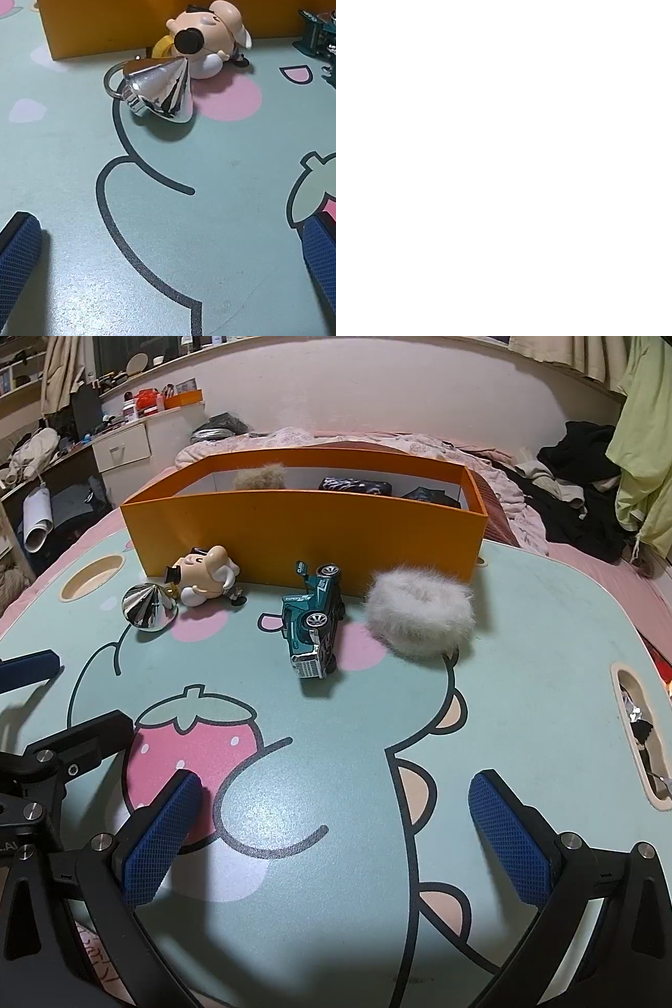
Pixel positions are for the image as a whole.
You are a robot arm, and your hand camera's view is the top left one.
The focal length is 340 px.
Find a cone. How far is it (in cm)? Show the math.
Location: (160, 89)
Edge pixels: (121, 90), (190, 90)
Span in pixels = 190 − 121 = 69 px
Real span ≈ 2.8 cm
Depth = focal length × real span / span in pixels = 340 × 2.8 / 69 = 13.8 cm
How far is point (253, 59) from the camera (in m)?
0.182
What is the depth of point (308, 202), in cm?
12.4
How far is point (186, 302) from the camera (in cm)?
9.9
